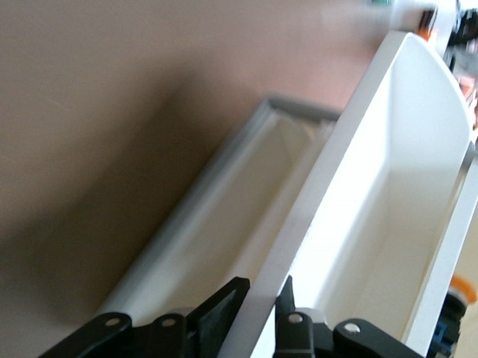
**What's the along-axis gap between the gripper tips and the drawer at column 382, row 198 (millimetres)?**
141mm ahead.

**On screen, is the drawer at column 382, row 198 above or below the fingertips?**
In the photo, the drawer at column 382, row 198 is above the fingertips.

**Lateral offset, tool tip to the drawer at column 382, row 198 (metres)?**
0.102m right or so.

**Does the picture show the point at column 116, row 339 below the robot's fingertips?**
Yes.

